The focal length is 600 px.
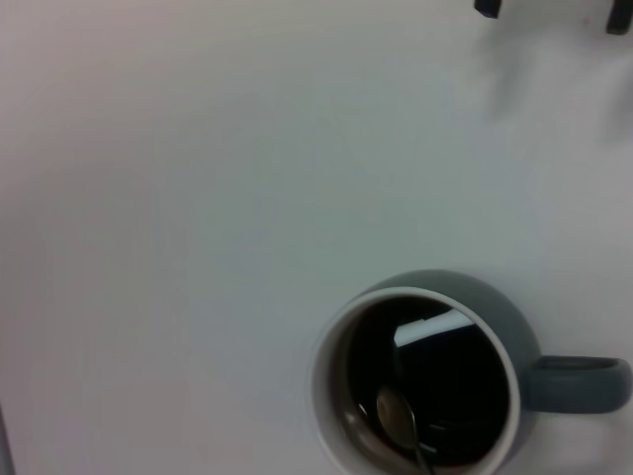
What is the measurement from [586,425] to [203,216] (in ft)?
0.724

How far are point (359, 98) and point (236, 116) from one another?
7.1 centimetres

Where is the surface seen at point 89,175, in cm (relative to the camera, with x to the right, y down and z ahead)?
(-13.9, -4.1, 38.3)

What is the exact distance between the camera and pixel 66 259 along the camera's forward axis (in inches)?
15.21

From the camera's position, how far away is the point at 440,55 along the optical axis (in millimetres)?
303

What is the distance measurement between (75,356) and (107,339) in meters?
0.026

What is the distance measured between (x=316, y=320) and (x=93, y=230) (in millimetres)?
160

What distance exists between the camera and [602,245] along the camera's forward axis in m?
0.272

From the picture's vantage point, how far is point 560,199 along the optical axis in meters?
0.279

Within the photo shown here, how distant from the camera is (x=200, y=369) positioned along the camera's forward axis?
13.63 inches

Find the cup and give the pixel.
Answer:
[499,317]

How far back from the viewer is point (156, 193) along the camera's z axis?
36.3 centimetres

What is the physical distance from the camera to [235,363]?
1.109 feet

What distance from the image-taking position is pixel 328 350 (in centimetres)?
24.1

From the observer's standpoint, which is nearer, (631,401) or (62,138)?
(631,401)

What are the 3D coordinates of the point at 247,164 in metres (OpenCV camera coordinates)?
(-0.035, -0.042, 0.336)

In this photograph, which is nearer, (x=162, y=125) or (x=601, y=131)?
(x=601, y=131)

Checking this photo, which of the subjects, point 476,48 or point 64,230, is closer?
point 476,48
